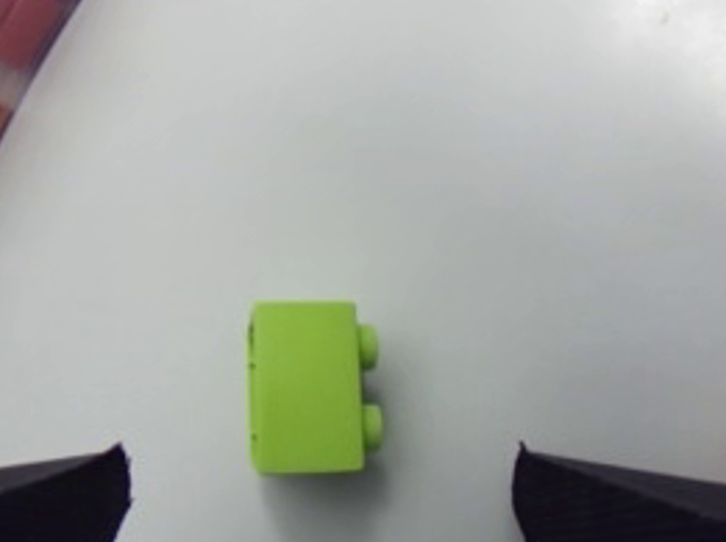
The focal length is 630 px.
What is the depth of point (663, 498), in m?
0.064
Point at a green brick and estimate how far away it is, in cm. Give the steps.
Location: (307, 387)
Edge pixels: (314, 301), (314, 476)
Apparent size = 476 - 301 = 175 px
True size ~ 3.2 cm
Distance from the camera = focal length * true size / apparent size = 630 * 3.2 / 175 = 11.5 cm
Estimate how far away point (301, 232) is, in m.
0.154
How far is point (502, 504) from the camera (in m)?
0.123
